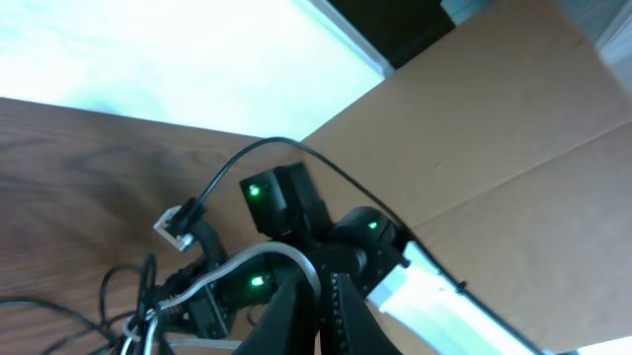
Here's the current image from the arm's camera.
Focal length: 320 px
| the spot at column 151, row 43 depth value (centimetres) | 47.3 |
| measured depth of the spot at column 155, row 324 (centimetres) | 30.8 |
| the spot at column 385, row 22 observed depth (centimetres) | 75.5 |
| the spot at column 315, row 118 or the spot at column 279, row 88 in front | spot at column 279, row 88 |
| range to the spot at column 208, row 231 (centimetres) | 33.5 |
| depth reading for the spot at column 146, row 88 (centimetres) | 54.9 |
